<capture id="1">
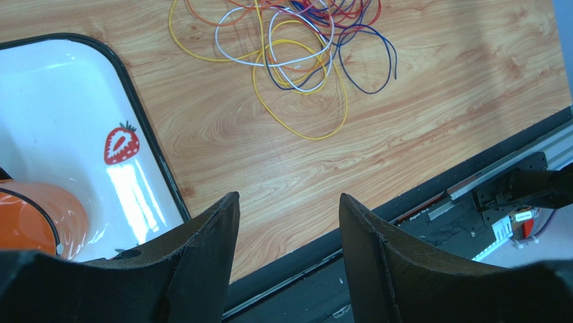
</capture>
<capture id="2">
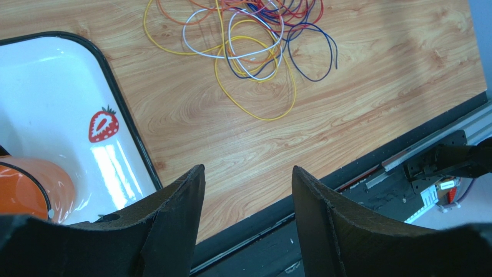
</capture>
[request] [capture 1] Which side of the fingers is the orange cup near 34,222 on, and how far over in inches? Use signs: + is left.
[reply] +6.7
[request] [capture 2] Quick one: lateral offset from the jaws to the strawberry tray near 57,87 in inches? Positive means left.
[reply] +8.3
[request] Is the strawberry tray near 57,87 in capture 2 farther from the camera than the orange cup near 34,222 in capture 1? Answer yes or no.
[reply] yes
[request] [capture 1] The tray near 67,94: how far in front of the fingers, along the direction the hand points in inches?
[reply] 5.4
